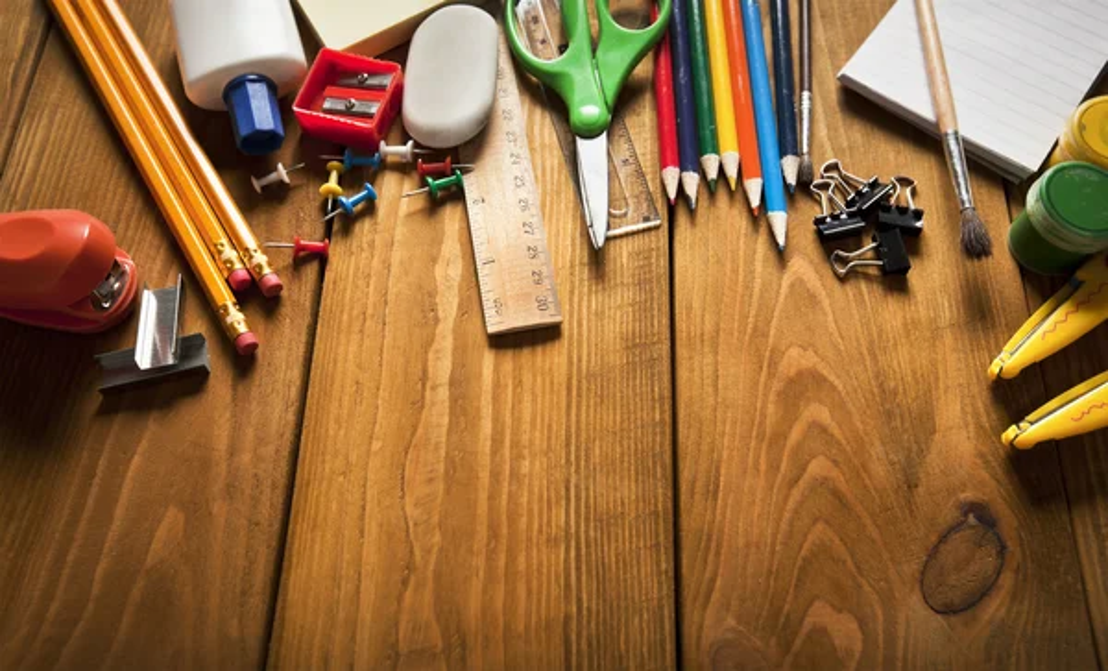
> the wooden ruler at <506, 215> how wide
28 mm
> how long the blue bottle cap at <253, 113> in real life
33 mm
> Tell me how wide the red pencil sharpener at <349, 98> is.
40 mm
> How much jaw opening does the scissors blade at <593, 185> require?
11 mm
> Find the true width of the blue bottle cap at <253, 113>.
20 mm
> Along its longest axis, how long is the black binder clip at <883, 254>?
29 mm
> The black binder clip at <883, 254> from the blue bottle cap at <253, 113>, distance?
253 mm
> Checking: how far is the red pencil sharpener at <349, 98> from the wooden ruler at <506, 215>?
84 mm
